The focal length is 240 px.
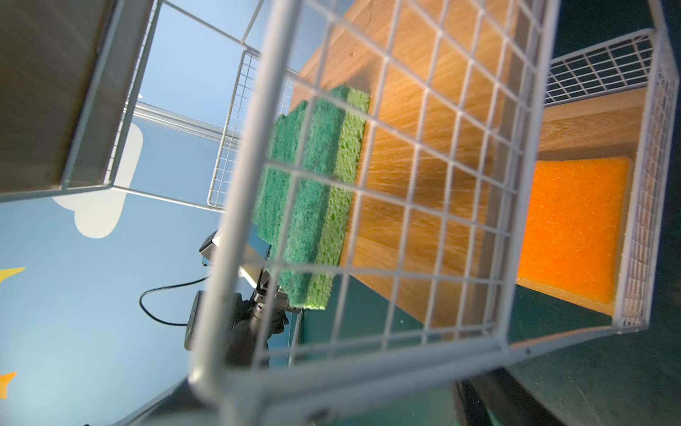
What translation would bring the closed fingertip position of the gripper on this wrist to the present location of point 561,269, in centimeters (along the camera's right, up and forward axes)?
(20.6, -1.0, 12.8)

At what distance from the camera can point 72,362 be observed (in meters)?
0.569

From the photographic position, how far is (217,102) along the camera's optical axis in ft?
2.234

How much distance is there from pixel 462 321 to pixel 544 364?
0.812 feet

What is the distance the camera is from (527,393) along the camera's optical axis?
0.062m

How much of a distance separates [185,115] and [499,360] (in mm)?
914

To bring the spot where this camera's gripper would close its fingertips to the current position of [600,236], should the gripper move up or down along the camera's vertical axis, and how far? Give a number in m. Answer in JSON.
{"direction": "up", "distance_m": 0.022}

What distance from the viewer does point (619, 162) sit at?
20.7 centimetres

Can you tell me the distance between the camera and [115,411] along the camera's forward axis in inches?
23.27

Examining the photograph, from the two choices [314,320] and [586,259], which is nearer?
[586,259]

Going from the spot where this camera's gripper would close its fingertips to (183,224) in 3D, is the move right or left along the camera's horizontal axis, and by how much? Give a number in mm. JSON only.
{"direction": "left", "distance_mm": 482}

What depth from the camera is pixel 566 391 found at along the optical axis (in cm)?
22.4

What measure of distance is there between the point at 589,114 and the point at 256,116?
0.332m

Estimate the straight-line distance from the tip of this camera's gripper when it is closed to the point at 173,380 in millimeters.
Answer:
839

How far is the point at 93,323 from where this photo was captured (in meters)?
0.597

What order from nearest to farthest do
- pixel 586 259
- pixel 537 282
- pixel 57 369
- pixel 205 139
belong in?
pixel 586 259 < pixel 537 282 < pixel 57 369 < pixel 205 139

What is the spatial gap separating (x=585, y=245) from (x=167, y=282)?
0.881 m

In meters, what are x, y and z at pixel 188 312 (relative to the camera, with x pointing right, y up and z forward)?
(-0.446, -0.303, 0.700)

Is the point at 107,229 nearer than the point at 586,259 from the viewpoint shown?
No

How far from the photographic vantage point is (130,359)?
0.624m

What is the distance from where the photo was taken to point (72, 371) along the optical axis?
567 mm

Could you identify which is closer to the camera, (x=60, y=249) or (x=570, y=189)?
(x=570, y=189)

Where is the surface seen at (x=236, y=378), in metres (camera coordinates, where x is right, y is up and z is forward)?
(-0.020, -0.032, 0.046)

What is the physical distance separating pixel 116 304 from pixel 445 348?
85.7 cm

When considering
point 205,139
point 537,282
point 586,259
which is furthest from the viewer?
point 205,139

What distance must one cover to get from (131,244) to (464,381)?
0.850m

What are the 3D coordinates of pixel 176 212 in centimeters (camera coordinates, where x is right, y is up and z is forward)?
(-49.9, -3.2, 72.6)
